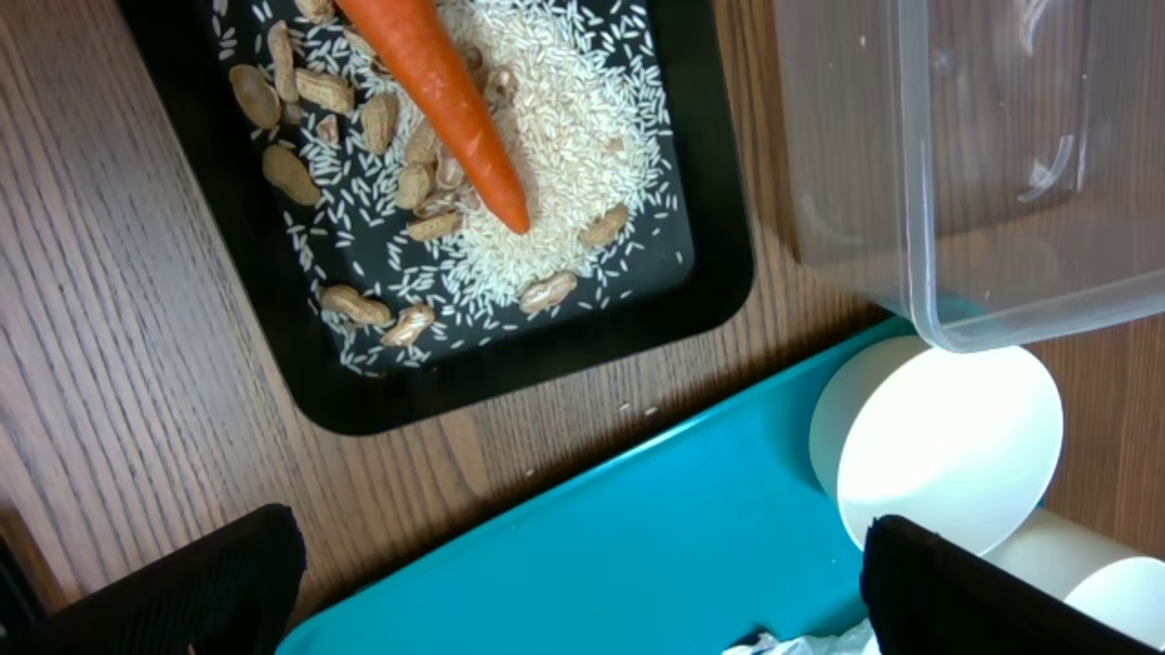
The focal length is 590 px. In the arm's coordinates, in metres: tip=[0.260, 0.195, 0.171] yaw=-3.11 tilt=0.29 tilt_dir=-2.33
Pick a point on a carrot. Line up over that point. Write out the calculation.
Carrot: at (455, 115)
Spot straight below the gripper: (501, 306)
Gap right in the image ≈ -0.017 m
Gap up in the image ≈ 0.078 m
Image right, in the arm's axes = (cos(yaw), sin(yaw)) = (cos(-3.11), sin(-3.11)) = (-1.000, -0.032)
Image up, in the arm's axes = (-sin(yaw), cos(yaw)) = (0.032, -1.000)
Move = gap right × image right + gap up × image up = -0.017 × (-1.000, -0.032) + 0.078 × (0.032, -1.000) = (0.019, -0.077) m
Goal = tip + move = (0.260, 0.195) + (0.019, -0.077) = (0.279, 0.118) m
Length of the move = √(0.019² + (-0.077)²) = 0.079 m
Lined up already (within 0.02 m)? 0.079 ≥ 0.02, so no
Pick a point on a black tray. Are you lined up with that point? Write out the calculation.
Black tray: at (357, 406)
Spot straight below the gripper: (501, 306)
Gap right in the image ≈ -0.061 m
Gap up in the image ≈ -0.035 m
Image right, in the arm's axes = (cos(yaw), sin(yaw)) = (cos(-3.11), sin(-3.11)) = (-1.000, -0.032)
Image up, in the arm's axes = (-sin(yaw), cos(yaw)) = (0.032, -1.000)
Move = gap right × image right + gap up × image up = -0.061 × (-1.000, -0.032) + (-0.035) × (0.032, -1.000) = (0.060, 0.037) m
Goal = tip + move = (0.260, 0.195) + (0.060, 0.037) = (0.320, 0.232) m
Length of the move = √(0.060² + 0.037²) = 0.070 m
Lined up (within 0.02 m)? 0.070 ≥ 0.02, so no
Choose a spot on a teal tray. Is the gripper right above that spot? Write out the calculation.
Teal tray: at (685, 548)
Spot straight below the gripper: (501, 306)
Gap right in the image ≈ 0.093 m
Gap up in the image ≈ -0.136 m
Image right, in the arm's axes = (cos(yaw), sin(yaw)) = (cos(-3.11), sin(-3.11)) = (-1.000, -0.032)
Image up, in the arm's axes = (-sin(yaw), cos(yaw)) = (0.032, -1.000)
Move = gap right × image right + gap up × image up = 0.093 × (-1.000, -0.032) + (-0.136) × (0.032, -1.000) = (-0.097, 0.133) m
Goal = tip + move = (0.260, 0.195) + (-0.097, 0.133) = (0.163, 0.328) m
Length of the move = √((-0.097)² + 0.133²) = 0.165 m
Lined up (within 0.02 m)? 0.165 ≥ 0.02, so no
